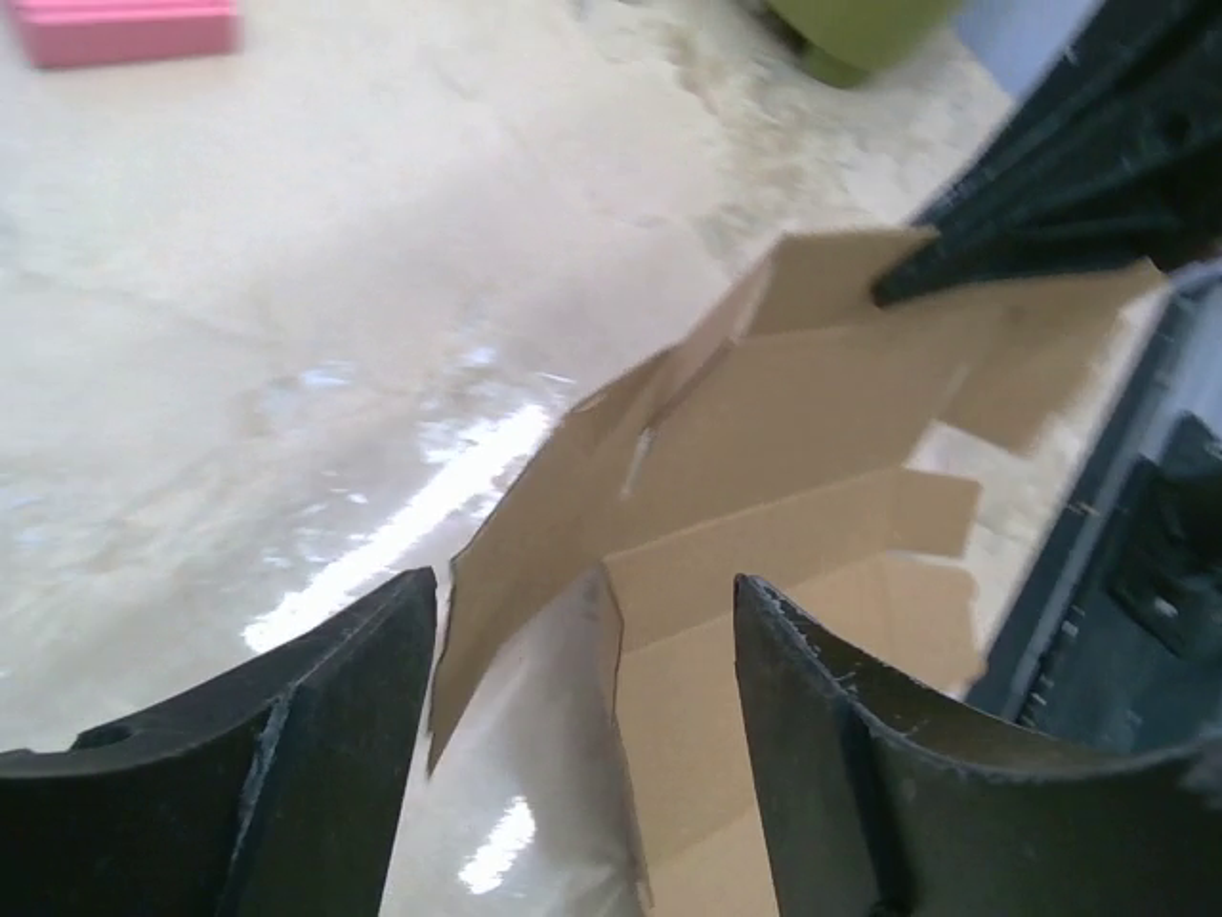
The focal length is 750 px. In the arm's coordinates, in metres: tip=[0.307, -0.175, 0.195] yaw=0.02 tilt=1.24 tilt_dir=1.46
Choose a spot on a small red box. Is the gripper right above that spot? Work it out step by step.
Small red box: pixel (65, 33)
Where the gripper would land: (439, 677)
Offset right in the image ≈ -0.183 m
Offset up in the image ≈ 0.253 m
Image right, in the arm's axes = (cos(yaw), sin(yaw)) = (cos(0.02), sin(0.02)) = (1.000, 0.020)
Image up, in the arm's axes = (-sin(yaw), cos(yaw)) = (-0.020, 1.000)
Move = offset right × image right + offset up × image up = -0.183 × (1.000, 0.020) + 0.253 × (-0.020, 1.000) = (-0.188, 0.249) m
Target = tip + move = (0.307, -0.175) + (-0.188, 0.249) = (0.119, 0.074) m
Length of the move = √((-0.188)² + 0.249²) = 0.312 m
Lined up (within 0.02 m)? 0.312 ≥ 0.02, so no
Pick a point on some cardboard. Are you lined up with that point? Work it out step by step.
Cardboard: pixel (749, 449)
Where the gripper would land: (439, 677)
Offset right in the image ≈ 0.090 m
Offset up in the image ≈ 0.074 m
Image right, in the arm's axes = (cos(yaw), sin(yaw)) = (cos(0.02), sin(0.02)) = (1.000, 0.020)
Image up, in the arm's axes = (-sin(yaw), cos(yaw)) = (-0.020, 1.000)
Move = offset right × image right + offset up × image up = 0.090 × (1.000, 0.020) + 0.074 × (-0.020, 1.000) = (0.089, 0.076) m
Target = tip + move = (0.307, -0.175) + (0.089, 0.076) = (0.396, -0.099) m
Length of the move = √(0.089² + 0.076²) = 0.117 m
Lined up (within 0.02 m)? 0.117 ≥ 0.02, so no
